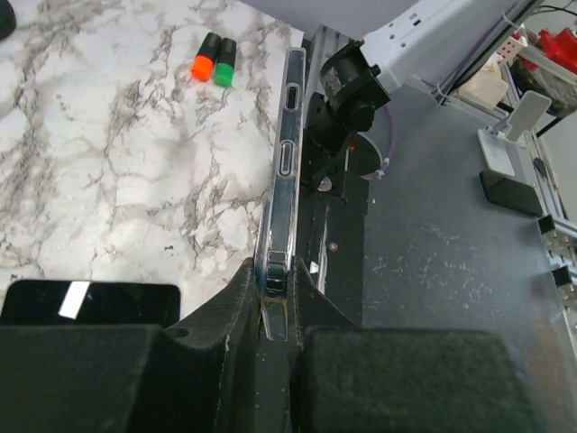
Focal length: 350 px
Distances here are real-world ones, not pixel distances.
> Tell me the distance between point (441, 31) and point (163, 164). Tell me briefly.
Around 0.354 metres.
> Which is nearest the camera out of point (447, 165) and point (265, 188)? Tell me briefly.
point (265, 188)
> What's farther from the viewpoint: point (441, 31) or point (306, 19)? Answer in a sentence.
Point (306, 19) is deeper.
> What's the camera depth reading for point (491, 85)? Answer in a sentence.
It's roughly 0.790 metres from the lens.
